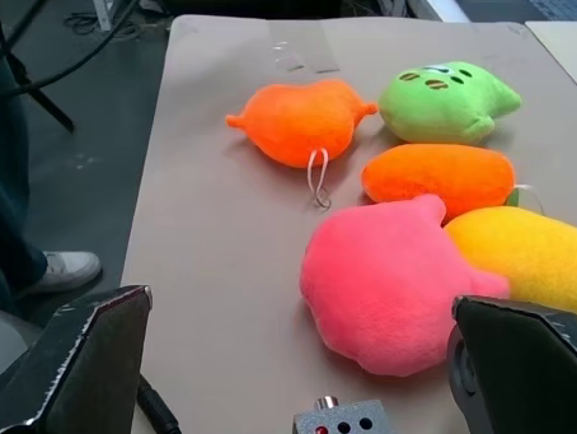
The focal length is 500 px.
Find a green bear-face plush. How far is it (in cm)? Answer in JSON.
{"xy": [449, 102], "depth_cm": 36.0}
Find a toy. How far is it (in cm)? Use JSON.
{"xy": [384, 274], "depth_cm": 24.3}
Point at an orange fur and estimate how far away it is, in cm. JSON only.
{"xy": [472, 178], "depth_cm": 31.3}
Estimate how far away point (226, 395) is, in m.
0.252
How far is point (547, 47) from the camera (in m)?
0.549
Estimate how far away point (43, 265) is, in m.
1.163
